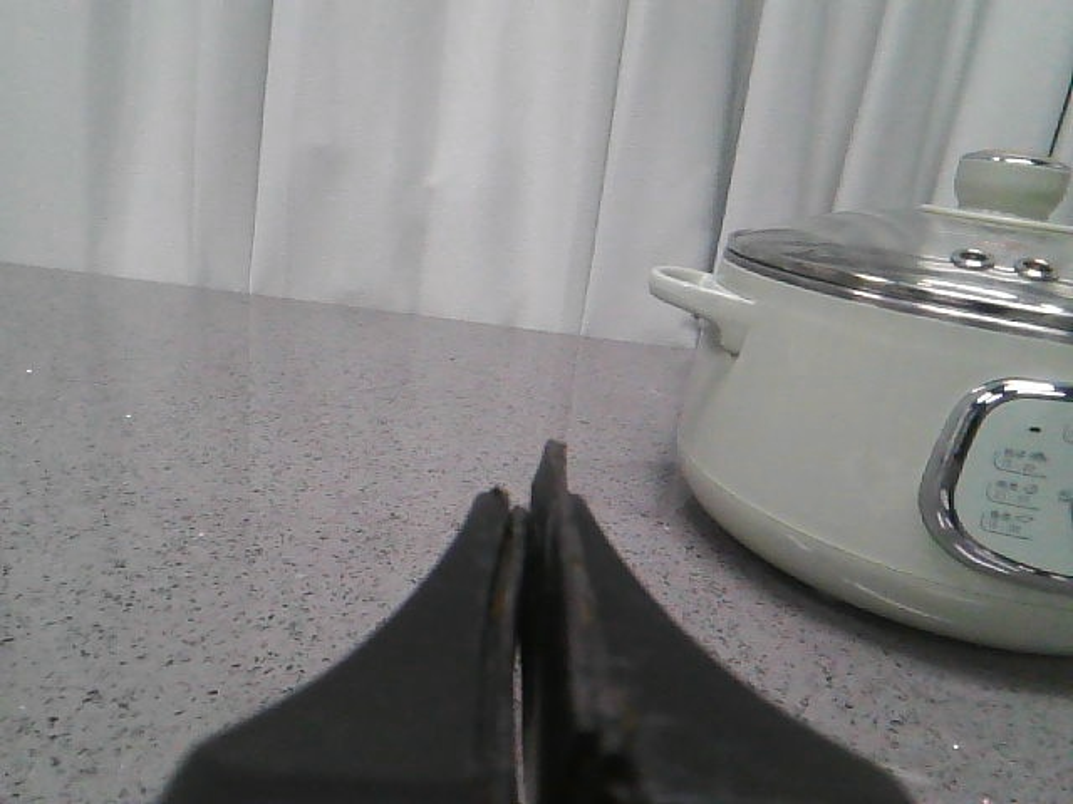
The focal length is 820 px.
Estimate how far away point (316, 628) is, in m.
0.287
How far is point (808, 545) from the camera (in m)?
0.329
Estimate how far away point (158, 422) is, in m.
0.451
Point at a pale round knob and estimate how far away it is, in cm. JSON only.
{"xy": [1023, 185], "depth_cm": 36.2}
